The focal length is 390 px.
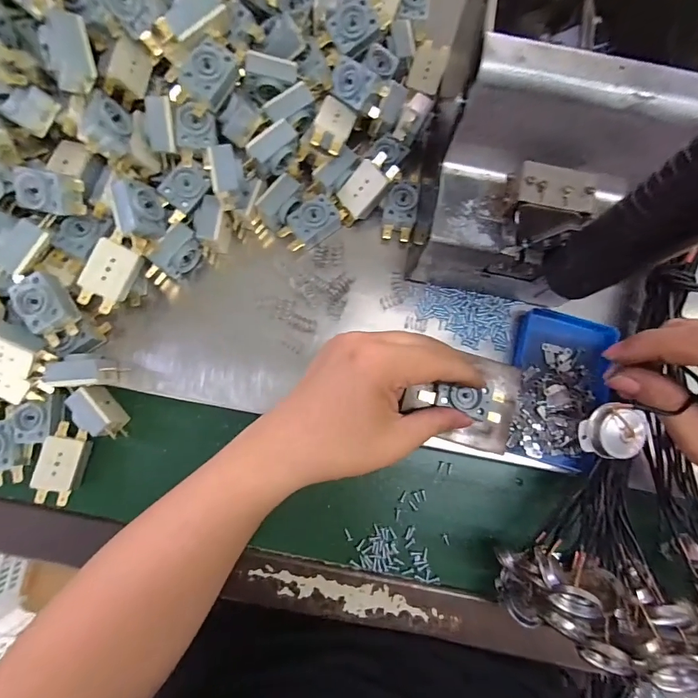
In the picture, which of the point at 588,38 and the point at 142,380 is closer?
the point at 588,38

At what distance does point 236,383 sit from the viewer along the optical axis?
299 mm

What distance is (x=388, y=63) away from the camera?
31.4 centimetres

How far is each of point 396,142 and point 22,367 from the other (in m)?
0.325

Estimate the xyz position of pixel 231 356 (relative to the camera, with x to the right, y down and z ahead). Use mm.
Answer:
(-92, 6, 303)

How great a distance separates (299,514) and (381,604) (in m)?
0.091

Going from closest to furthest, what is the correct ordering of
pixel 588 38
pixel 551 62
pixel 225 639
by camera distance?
pixel 551 62 → pixel 588 38 → pixel 225 639

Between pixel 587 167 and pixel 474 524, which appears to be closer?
pixel 587 167

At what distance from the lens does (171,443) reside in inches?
12.22

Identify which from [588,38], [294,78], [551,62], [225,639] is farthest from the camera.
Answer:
[294,78]

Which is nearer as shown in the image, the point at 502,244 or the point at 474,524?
the point at 502,244

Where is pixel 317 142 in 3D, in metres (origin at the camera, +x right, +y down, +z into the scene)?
(-0.024, -0.156, 0.292)

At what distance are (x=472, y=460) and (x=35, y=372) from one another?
0.337 metres

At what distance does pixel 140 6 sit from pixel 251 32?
75 millimetres

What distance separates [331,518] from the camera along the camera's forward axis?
30.7 centimetres

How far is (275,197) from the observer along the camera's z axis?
30.3 cm

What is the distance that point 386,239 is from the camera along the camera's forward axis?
320mm

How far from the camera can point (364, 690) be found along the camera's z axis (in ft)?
0.825

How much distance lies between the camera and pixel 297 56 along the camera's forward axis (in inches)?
11.65

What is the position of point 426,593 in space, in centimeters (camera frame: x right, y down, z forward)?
(6.0, 18.9, 29.8)

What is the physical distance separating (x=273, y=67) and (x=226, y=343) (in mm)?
208

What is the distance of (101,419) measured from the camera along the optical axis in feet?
0.942

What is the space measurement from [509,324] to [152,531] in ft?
0.960
